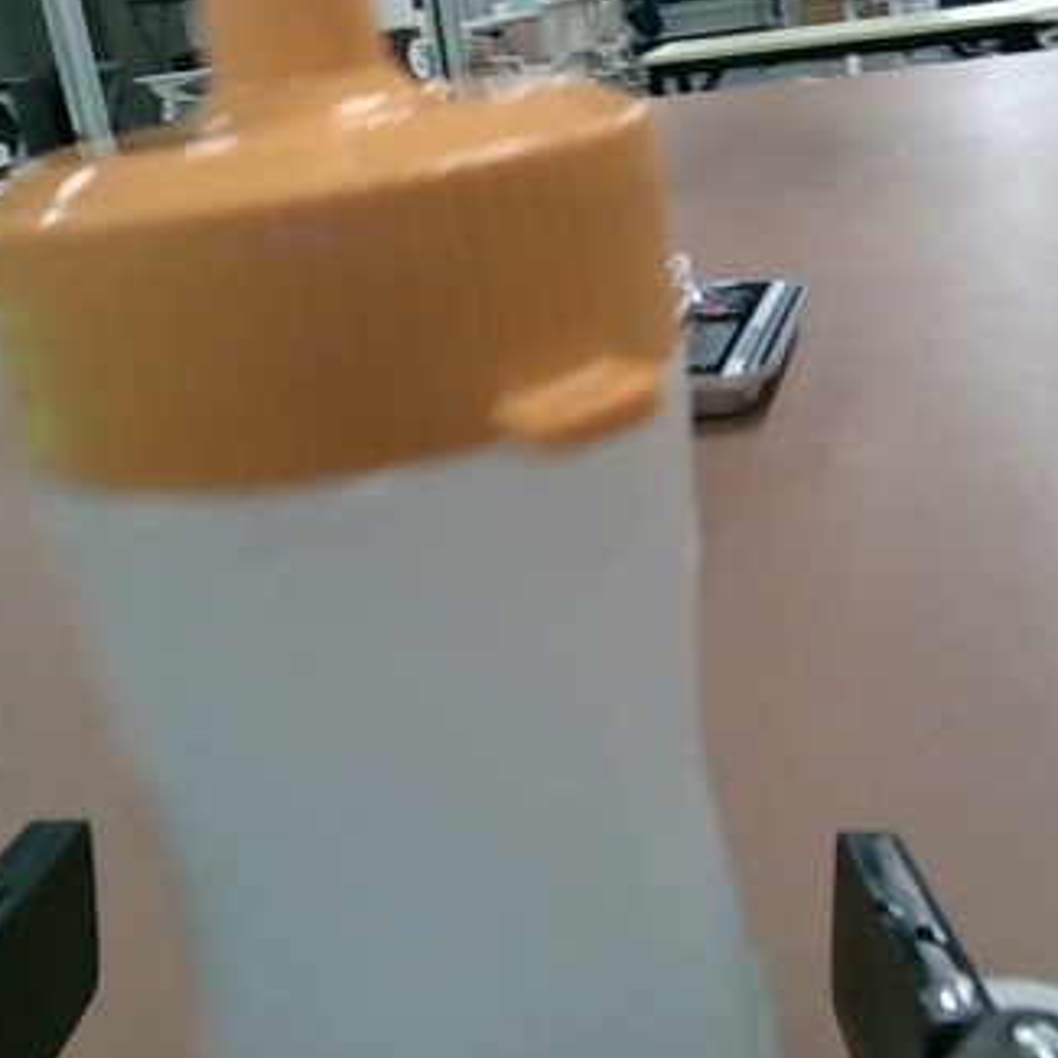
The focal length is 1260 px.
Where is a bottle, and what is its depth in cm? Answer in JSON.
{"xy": [336, 343], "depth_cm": 6.9}
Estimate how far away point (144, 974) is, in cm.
23.8
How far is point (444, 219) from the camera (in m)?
0.068
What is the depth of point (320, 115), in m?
0.074
